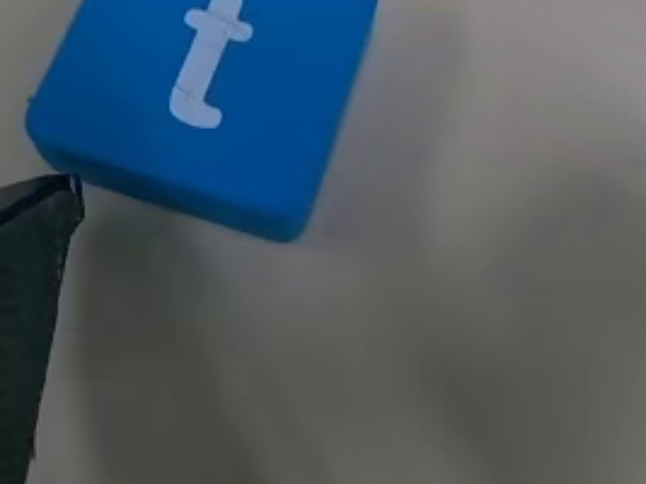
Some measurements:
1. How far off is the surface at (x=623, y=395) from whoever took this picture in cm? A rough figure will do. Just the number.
11
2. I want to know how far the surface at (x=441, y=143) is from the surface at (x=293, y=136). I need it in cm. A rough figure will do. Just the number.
2
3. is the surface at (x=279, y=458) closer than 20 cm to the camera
Yep.
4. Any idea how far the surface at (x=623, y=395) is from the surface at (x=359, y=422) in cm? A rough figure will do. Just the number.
3
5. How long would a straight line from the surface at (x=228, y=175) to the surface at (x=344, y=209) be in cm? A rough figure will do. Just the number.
2
